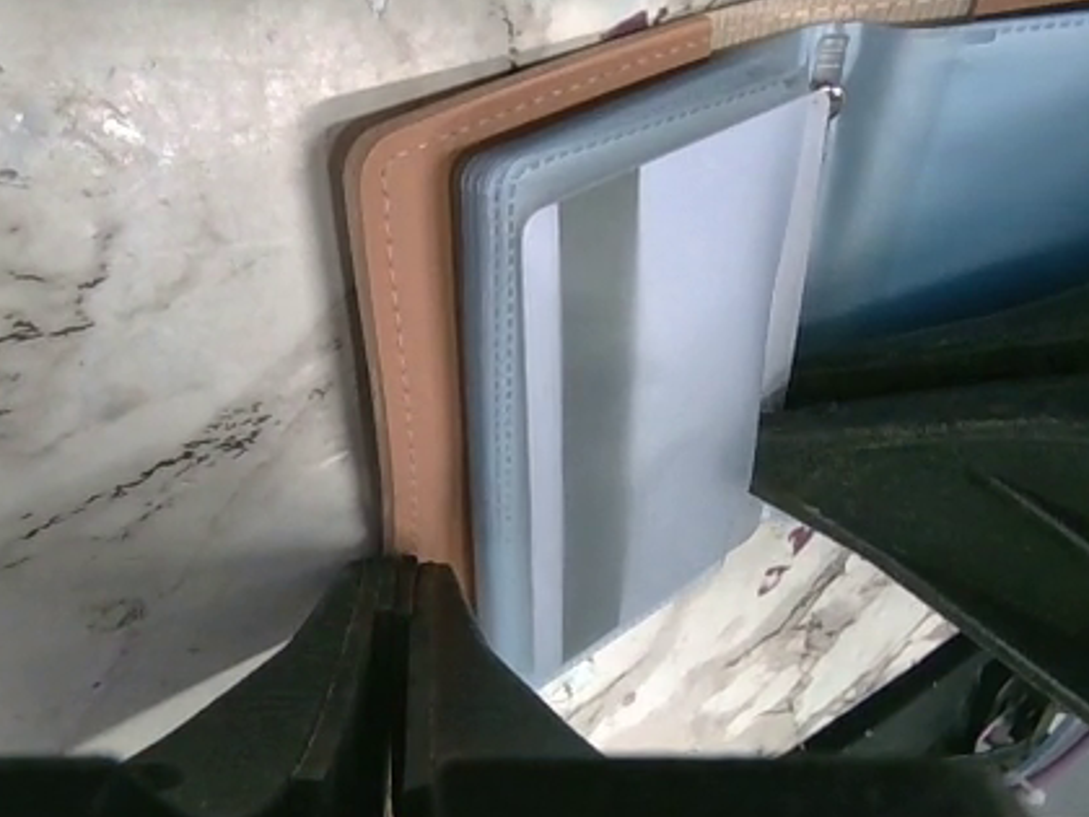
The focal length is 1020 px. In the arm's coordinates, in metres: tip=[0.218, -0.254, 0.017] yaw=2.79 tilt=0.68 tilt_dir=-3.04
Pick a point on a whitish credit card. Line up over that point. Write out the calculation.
Whitish credit card: at (672, 367)
Going straight down, the gripper lands at: (379, 564)
Offset right in the image ≈ 0.044 m
Offset up in the image ≈ 0.026 m
Image right, in the arm's axes = (cos(yaw), sin(yaw)) = (cos(2.79), sin(2.79)) = (-0.939, 0.344)
Image up, in the arm's axes = (-sin(yaw), cos(yaw)) = (-0.344, -0.939)
Move = offset right · image right + offset up · image up = 0.044 · (-0.939, 0.344) + 0.026 · (-0.344, -0.939) = (-0.050, -0.009) m
New position = tip + move = (0.218, -0.254) + (-0.050, -0.009) = (0.168, -0.263) m
Distance to move = √((-0.050)² + (-0.009)²) = 0.051 m
Lined up before moving (within 0.02 m)? 0.051 ≥ 0.02, so no
